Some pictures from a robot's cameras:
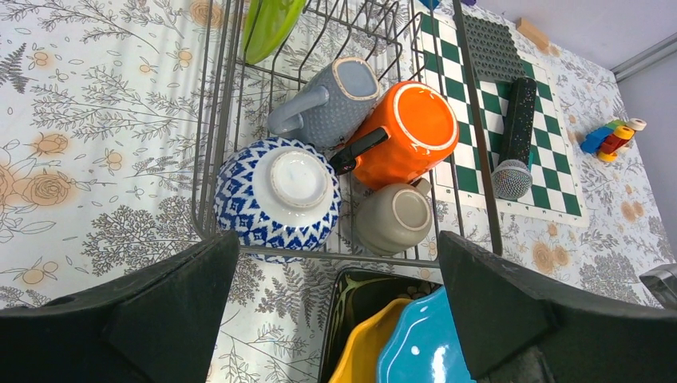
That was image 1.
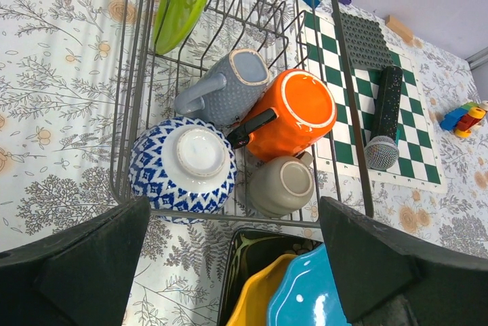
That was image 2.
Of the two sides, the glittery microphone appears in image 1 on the right.
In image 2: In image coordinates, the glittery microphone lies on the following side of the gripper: right.
